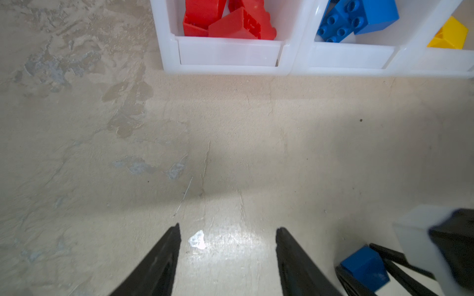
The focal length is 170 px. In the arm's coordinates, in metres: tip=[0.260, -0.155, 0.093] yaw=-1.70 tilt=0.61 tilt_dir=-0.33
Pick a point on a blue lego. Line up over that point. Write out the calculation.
Blue lego: at (363, 264)
Going straight down, the gripper lands at: (216, 205)
Offset right in the picture ≈ 0.156 m
Offset up in the picture ≈ -0.058 m
Picture right, in the arm's axes = (cos(yaw), sin(yaw)) = (cos(-1.70), sin(-1.70)) = (-0.129, -0.992)
Picture up, in the arm's axes = (-sin(yaw), cos(yaw)) = (0.992, -0.129)
Move = offset right · picture right + offset up · picture up = 0.156 · (-0.129, -0.992) + (-0.058) · (0.992, -0.129) = (-0.078, -0.147) m
Target = tip + move = (0.260, -0.155) + (-0.078, -0.147) = (0.182, -0.302) m
Distance to move = √((-0.078)² + (-0.147)²) = 0.166 m
Lined up before moving (within 0.02 m)? 0.166 ≥ 0.02, so no
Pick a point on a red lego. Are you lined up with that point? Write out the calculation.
Red lego: at (237, 25)
Going straight down, the gripper lands at: (216, 205)
Offset right in the picture ≈ 0.012 m
Offset up in the picture ≈ 0.144 m
Picture right, in the arm's axes = (cos(yaw), sin(yaw)) = (cos(-1.70), sin(-1.70)) = (-0.129, -0.992)
Picture up, in the arm's axes = (-sin(yaw), cos(yaw)) = (0.992, -0.129)
Move = offset right · picture right + offset up · picture up = 0.012 · (-0.129, -0.992) + 0.144 · (0.992, -0.129) = (0.141, -0.030) m
Target = tip + move = (0.260, -0.155) + (0.141, -0.030) = (0.401, -0.185) m
Distance to move = √(0.141² + (-0.030)²) = 0.144 m
Lined up (within 0.02 m)? 0.144 ≥ 0.02, so no
